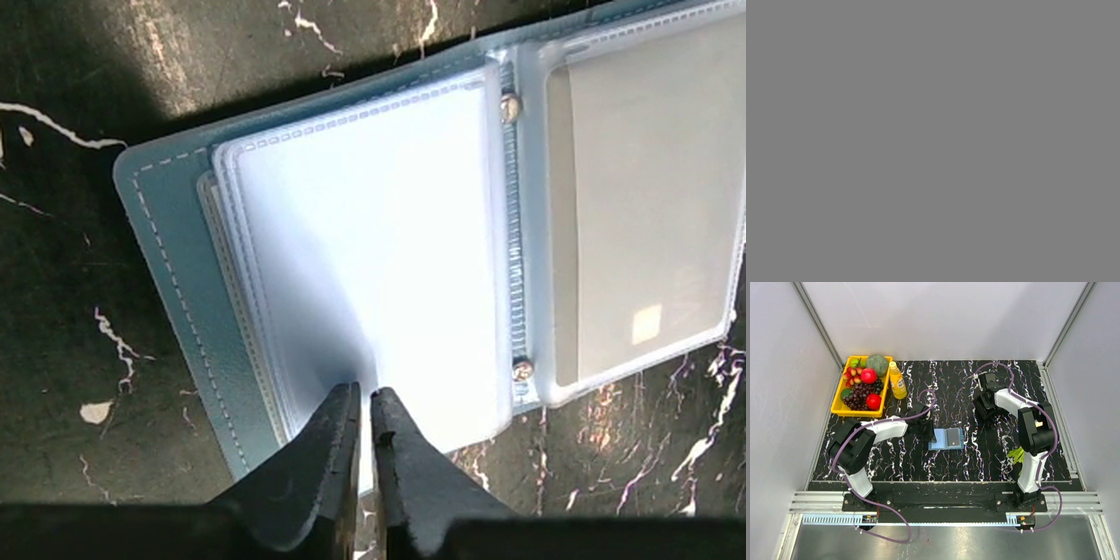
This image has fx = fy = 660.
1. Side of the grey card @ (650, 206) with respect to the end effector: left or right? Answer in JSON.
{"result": "right"}
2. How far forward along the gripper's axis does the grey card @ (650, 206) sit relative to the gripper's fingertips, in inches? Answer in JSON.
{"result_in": 1.5}
